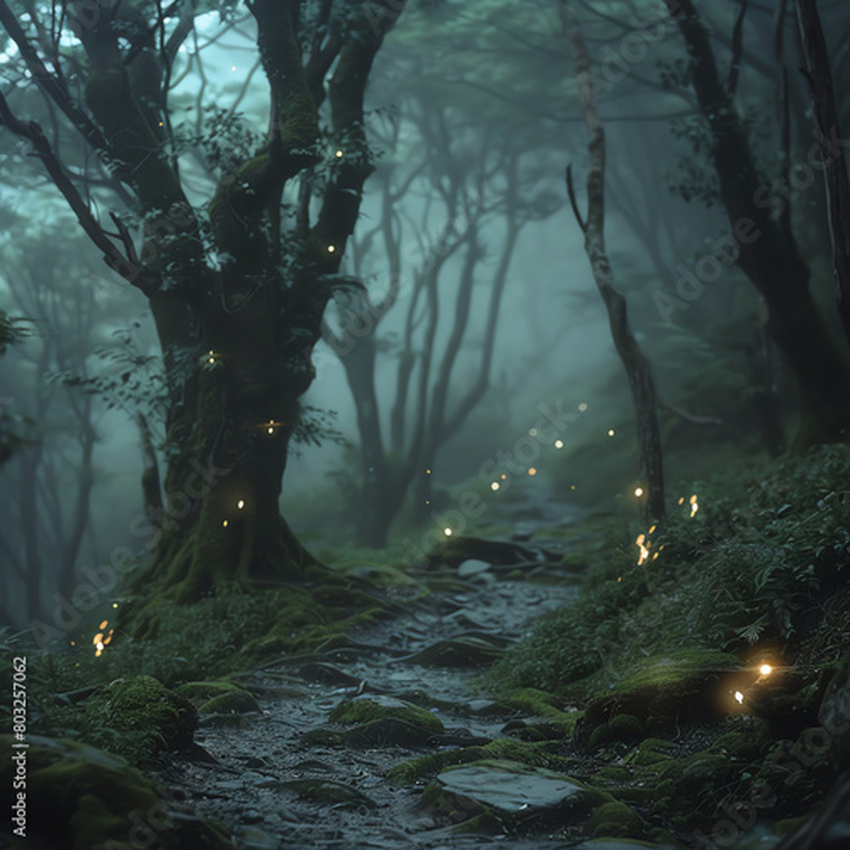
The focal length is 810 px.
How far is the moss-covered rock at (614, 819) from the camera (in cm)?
403.9
